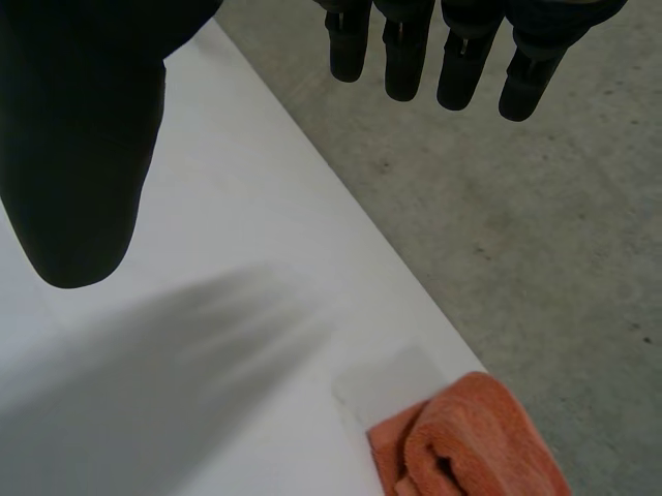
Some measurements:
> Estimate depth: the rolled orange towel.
~11.5 inches
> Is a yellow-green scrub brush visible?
No
